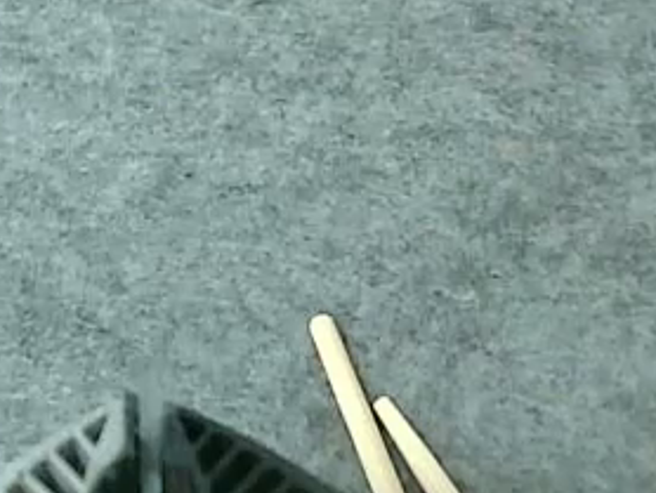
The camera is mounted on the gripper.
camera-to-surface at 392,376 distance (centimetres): 22.5
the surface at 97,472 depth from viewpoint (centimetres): 11.4
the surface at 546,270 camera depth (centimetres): 23.9
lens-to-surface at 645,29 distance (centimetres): 27.6
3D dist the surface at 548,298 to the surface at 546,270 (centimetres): 0.7
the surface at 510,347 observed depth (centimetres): 22.9
